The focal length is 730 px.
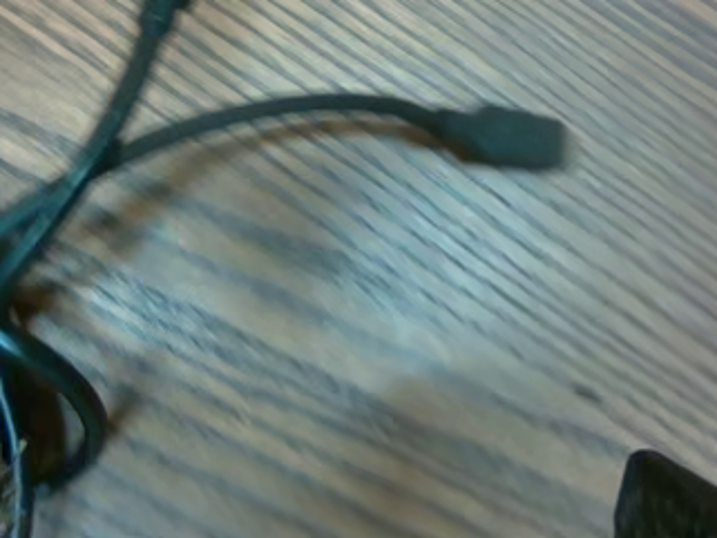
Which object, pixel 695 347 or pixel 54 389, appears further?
pixel 695 347

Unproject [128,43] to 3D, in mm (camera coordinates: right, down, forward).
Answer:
(-53, -52, 160)

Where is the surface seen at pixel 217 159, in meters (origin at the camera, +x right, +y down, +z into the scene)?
(-0.032, -0.025, 0.162)

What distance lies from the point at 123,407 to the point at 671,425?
0.125m

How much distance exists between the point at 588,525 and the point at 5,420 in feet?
0.424

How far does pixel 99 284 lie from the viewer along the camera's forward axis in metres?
0.159

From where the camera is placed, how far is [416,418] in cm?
16.7

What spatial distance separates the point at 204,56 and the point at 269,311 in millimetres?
60

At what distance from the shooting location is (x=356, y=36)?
0.166m

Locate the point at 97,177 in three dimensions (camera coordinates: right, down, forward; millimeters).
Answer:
(-58, -20, 155)

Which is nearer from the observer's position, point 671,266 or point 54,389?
point 54,389

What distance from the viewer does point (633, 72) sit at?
6.86 inches

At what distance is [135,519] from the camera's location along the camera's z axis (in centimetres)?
16.0

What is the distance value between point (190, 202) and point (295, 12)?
0.166ft

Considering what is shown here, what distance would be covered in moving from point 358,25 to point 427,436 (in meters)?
0.096

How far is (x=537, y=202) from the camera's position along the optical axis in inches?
6.74

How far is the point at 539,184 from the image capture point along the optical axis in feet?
0.562

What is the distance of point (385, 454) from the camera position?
16.6 cm

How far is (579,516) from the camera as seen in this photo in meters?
0.171
